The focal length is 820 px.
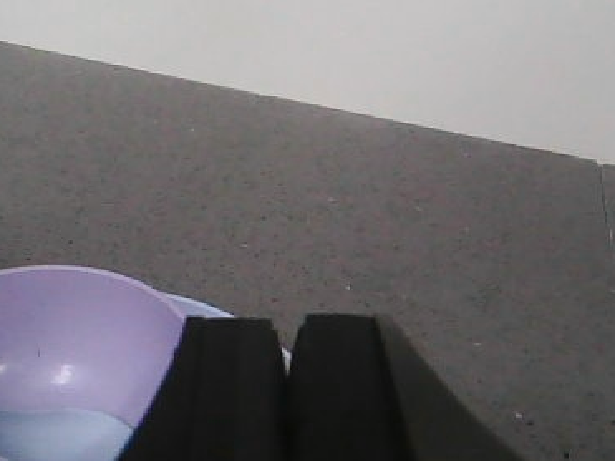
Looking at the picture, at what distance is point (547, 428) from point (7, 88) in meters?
0.470

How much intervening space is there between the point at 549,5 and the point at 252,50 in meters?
0.232

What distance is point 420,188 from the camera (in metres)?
0.581

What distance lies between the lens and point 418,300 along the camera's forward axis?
476mm

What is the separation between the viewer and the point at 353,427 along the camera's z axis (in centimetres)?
9.3

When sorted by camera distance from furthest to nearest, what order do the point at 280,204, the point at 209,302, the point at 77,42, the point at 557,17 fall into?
the point at 77,42
the point at 557,17
the point at 280,204
the point at 209,302

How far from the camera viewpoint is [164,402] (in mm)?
93

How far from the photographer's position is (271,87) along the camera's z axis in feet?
2.224

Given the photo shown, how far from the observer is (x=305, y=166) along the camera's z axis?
0.588 metres

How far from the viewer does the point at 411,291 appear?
0.482 metres

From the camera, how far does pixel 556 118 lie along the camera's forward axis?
24.96 inches

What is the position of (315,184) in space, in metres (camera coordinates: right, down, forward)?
(0.006, -0.032, 0.570)

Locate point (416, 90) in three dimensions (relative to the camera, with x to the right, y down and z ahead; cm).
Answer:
(8.7, -11.1, 64.9)

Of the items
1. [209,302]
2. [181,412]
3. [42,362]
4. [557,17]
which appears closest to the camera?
[181,412]

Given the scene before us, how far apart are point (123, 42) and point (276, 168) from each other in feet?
0.688

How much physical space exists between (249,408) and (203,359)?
0.039ft

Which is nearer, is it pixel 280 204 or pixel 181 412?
pixel 181 412

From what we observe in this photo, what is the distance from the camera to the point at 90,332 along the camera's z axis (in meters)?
0.370

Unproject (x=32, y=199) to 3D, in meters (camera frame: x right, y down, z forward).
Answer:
(-0.174, -0.019, 0.517)

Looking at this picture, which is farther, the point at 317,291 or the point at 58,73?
the point at 58,73

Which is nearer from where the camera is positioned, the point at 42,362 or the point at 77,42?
the point at 42,362

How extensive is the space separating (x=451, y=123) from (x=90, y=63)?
0.311 meters

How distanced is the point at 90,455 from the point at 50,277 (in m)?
0.078
